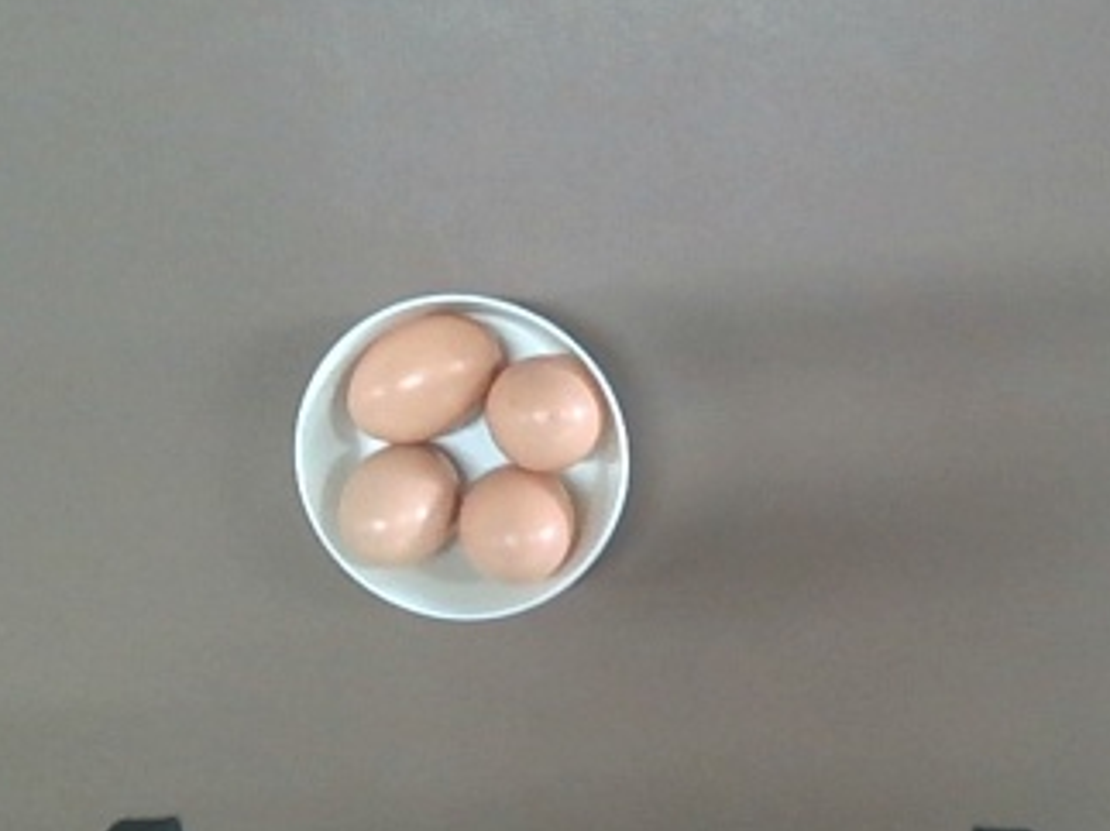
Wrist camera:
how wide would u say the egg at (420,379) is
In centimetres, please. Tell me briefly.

The physical width of the egg at (420,379) comes out to 4.6 cm.

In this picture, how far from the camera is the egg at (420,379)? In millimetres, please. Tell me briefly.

The camera is separated from the egg at (420,379) by 472 mm.

